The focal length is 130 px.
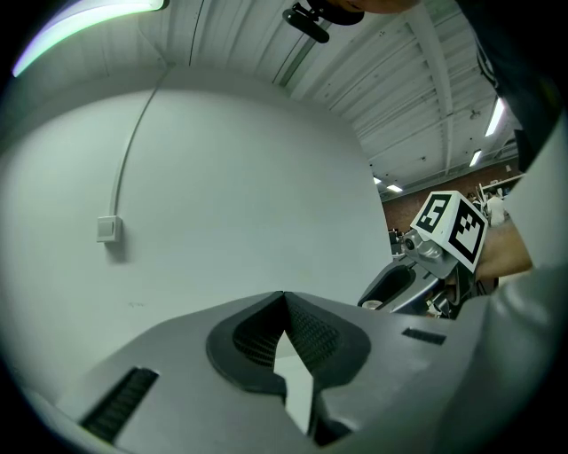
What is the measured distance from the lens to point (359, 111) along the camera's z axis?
127.5 centimetres

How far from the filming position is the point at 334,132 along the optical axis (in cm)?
110.5

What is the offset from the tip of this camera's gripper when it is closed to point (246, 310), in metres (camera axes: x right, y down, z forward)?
(-0.031, -0.002, -0.039)

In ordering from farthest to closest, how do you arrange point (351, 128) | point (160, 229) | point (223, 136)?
point (351, 128)
point (223, 136)
point (160, 229)

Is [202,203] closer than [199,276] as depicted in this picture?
No

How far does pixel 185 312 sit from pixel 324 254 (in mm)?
691

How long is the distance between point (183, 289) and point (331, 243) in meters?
0.748

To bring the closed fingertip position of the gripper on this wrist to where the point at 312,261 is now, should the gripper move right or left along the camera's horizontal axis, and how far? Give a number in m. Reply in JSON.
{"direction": "right", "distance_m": 0.139}

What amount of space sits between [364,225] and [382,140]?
6.553 feet

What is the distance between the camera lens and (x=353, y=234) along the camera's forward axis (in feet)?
2.949

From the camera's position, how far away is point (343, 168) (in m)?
1.011

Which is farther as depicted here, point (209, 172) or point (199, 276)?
point (209, 172)

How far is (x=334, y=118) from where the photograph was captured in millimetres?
1211

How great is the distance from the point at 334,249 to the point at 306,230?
0.230 metres

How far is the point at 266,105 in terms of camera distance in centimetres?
74.2

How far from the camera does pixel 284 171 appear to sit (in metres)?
0.692

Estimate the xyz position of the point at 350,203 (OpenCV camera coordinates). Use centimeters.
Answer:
(49.9, -17.2, 94.8)

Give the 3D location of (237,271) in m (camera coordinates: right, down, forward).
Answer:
(-0.180, 0.176, 0.485)

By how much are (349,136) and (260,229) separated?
151.9 centimetres

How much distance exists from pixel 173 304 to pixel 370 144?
9.933 ft

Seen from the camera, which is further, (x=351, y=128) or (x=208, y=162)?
(x=351, y=128)

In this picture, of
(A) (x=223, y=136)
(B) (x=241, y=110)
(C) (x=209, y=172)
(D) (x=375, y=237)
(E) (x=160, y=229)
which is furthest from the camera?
(D) (x=375, y=237)

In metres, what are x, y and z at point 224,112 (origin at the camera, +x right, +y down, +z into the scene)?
(-0.334, -0.637, 0.576)

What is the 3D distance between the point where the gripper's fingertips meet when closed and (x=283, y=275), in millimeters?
494

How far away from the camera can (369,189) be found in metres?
1.206

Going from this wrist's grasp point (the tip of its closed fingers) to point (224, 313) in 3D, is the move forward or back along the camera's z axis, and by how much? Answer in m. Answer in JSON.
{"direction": "back", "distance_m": 0.044}

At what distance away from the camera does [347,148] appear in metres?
1.158
